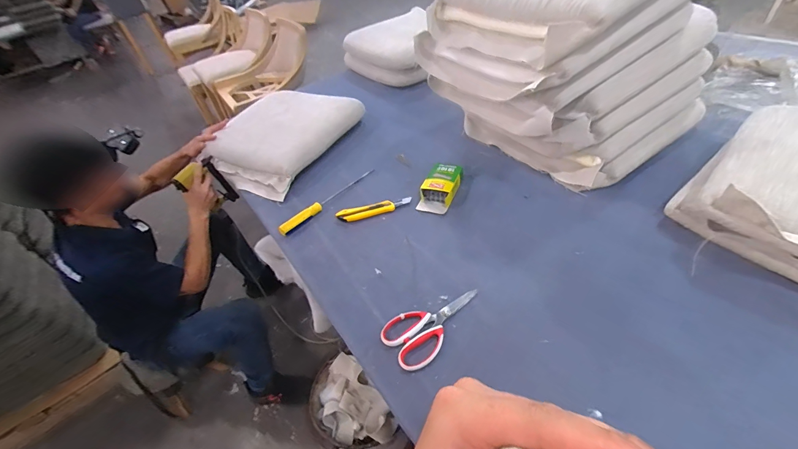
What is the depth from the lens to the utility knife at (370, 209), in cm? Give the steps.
Edges: (336, 216), (411, 201)
True size parallel to the image plane ≈ 18.4 cm
Size in the image = √((411 − 336)² + (216 − 201)²) = 76 px
Focal length ≈ 360 px
Depth = focal length × true size / size in the image = 360 × 18.4 / 76 = 87.2 cm
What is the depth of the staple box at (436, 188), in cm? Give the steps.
Edges: (450, 164), (427, 212)
True size parallel to the image plane ≈ 13.3 cm
Size in the image = √((450 − 427)² + (212 − 164)²) = 53 px
Depth = focal length × true size / size in the image = 360 × 13.3 / 53 = 90.3 cm
